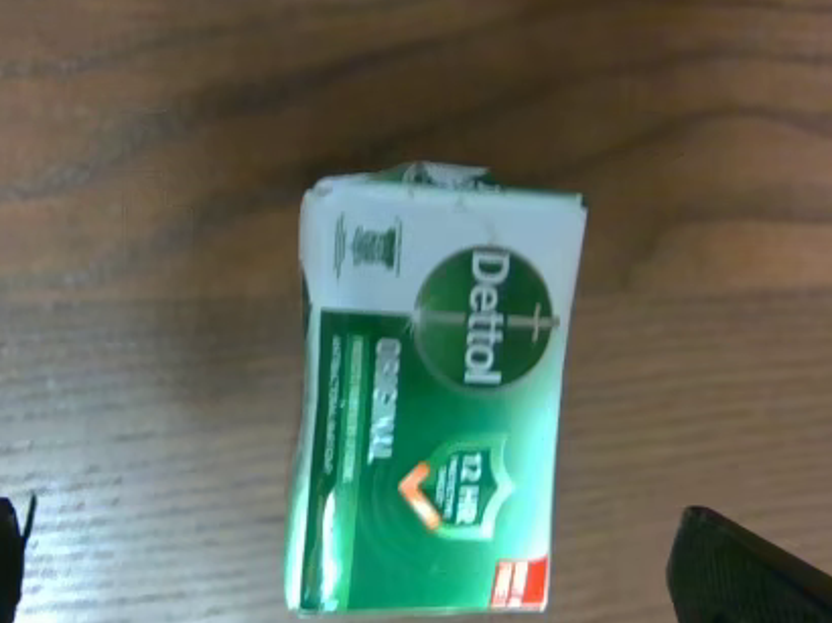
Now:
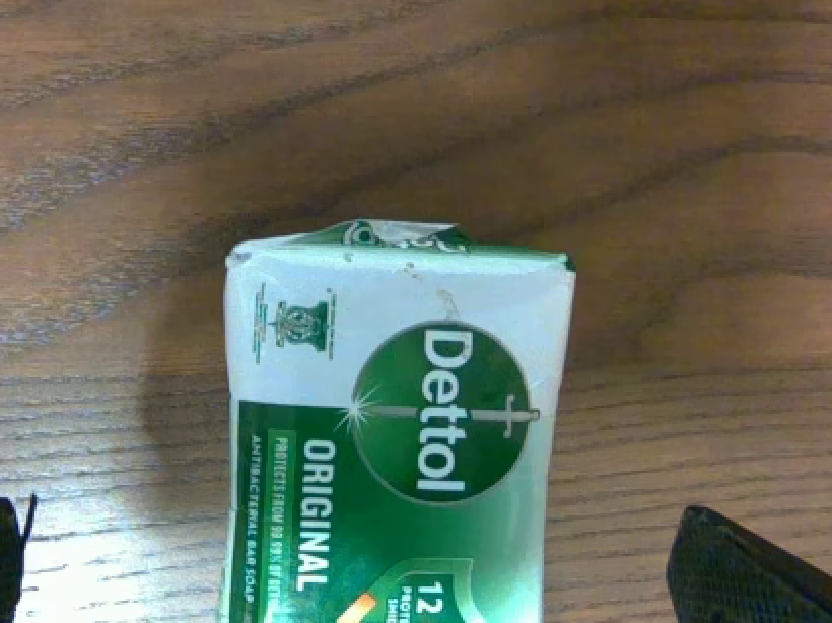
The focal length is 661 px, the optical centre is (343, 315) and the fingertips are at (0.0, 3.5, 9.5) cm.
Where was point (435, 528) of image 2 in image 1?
[477, 411]
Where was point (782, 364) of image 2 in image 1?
[741, 292]
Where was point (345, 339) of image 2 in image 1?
[410, 259]
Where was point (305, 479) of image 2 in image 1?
[376, 372]
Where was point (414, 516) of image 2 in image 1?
[461, 401]
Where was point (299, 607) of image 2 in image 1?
[368, 476]
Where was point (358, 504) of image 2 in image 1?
[417, 391]
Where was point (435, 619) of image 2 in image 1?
[475, 484]
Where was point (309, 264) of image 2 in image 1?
[381, 198]
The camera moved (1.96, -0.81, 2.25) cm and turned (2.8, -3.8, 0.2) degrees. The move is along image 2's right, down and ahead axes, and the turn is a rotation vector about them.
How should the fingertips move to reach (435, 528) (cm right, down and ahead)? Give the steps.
In image 1: (477, 411)
Lens distortion: small
Without the rotation = (477, 411) rotated by (-2.8, 3.8, -0.2) degrees = (525, 446)
Shift in x = 525 - 435 = 90 px
Pixels from centre = 525 - 343 = 182 px
Depth = (focal length × move right - pixels from centre × move ahead) / shift = (661 × 1.96 - 182 × 2.25) / 90 = (1295.56 - 409.5) / 90 = 886.06 / 90 = 9.8 cm
Right of the camera = (x - centre x) × depth / focal length = (435 - 343) × 9.8 / 661 = 1.4 cm
Down from the camera = (y - centre y) × depth / focal length = (528 - 315) × 9.8 / 661 = 3.2 cm
From the fingertips = (right, down, depth) - fingertips = (1.4, 3.2, 9.8) - (0.0, 3.5, 9.5) = (1.4, -0.3, 0.3) cm
Is that point where the fingertips would close? maybe
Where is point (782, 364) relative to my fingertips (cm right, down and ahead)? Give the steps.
In image 1: (741, 292)
Lens distortion: small
Without the rotation = (741, 292) rotated by (-2.8, 3.8, -0.2) degrees = (803, 322)
Shift in y = 322 - 364 = -42 px
Pixels from centre = 322 - 315 = 7 px
Depth = (focal length × move down - pixels from centre × move ahead) / shift = (661 × (-0.81) - 7 × 2.25) / (-42) = (-535.41 - 15.75) / (-42) = -551.16 / (-42) = 13.1 cm
Right of the camera = (x - centre x) × depth / focal length = (782 - 343) × 13.1 / 661 = 8.7 cm
Down from the camera = (y - centre y) × depth / focal length = (364 - 315) × 13.1 / 661 = 1.0 cm
From the fingertips = (right, down, depth) - fingertips = (8.7, 1.0, 13.1) - (0.0, 3.5, 9.5) = (8.7, -2.5, 3.6) cm
Is that point where the fingertips would close? no
